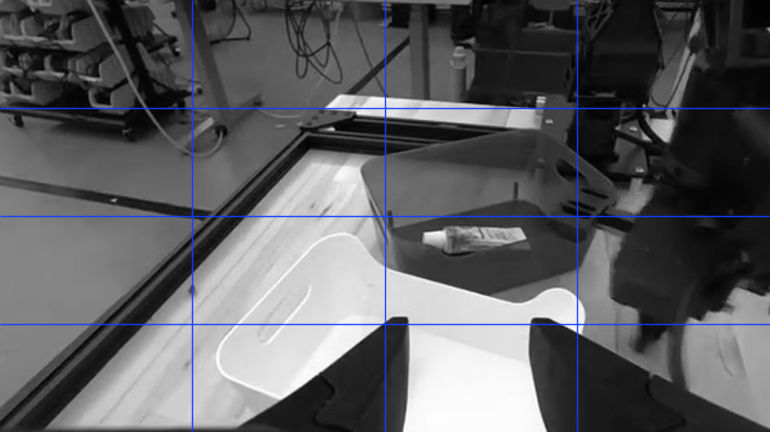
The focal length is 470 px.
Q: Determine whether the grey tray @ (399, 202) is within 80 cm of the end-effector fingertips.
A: Yes.
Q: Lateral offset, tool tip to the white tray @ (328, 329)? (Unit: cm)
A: Approximately 9.1 cm to the left.
